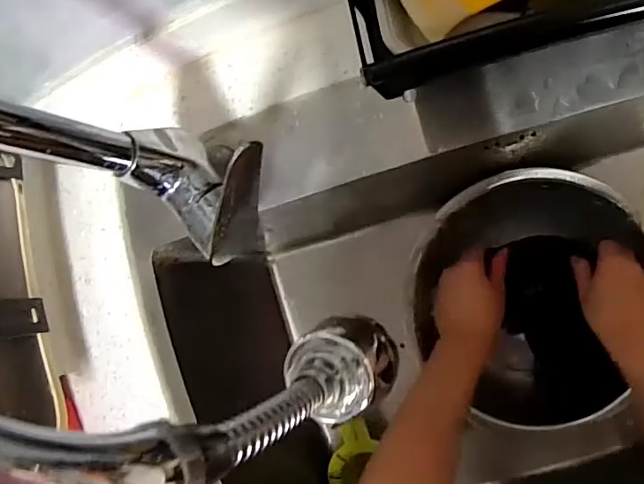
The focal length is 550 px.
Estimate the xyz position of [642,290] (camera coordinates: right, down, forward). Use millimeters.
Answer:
(281, 49, 424)

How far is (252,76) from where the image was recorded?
1.415 ft

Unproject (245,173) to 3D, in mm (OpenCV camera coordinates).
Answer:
(-46, -38, 316)

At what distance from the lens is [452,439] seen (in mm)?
427

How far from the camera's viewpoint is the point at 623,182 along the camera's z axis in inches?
20.36

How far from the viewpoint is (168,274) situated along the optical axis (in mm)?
492

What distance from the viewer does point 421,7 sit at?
292 millimetres

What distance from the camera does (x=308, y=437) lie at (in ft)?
2.03

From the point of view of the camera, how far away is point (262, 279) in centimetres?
64.8

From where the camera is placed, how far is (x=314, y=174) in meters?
0.41

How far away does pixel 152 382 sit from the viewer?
0.47 m
